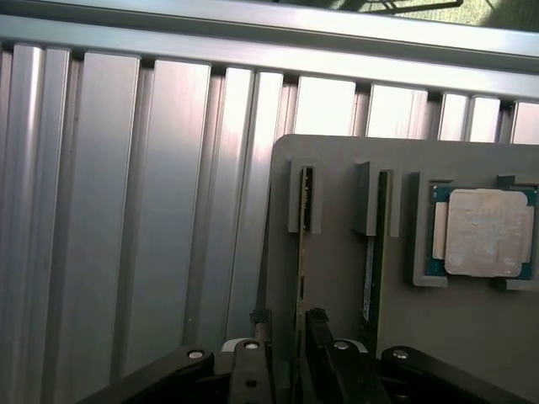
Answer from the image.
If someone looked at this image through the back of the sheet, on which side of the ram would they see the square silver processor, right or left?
left
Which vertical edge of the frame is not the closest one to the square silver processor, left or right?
left
